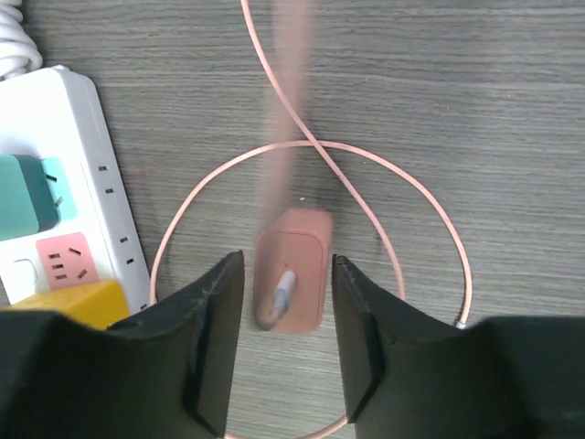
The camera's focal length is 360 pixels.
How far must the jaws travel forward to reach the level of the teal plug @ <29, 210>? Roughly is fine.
Close to 3 centimetres.
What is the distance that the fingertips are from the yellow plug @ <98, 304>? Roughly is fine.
11 centimetres.
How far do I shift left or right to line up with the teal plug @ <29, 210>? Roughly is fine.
13 centimetres to the left, roughly.
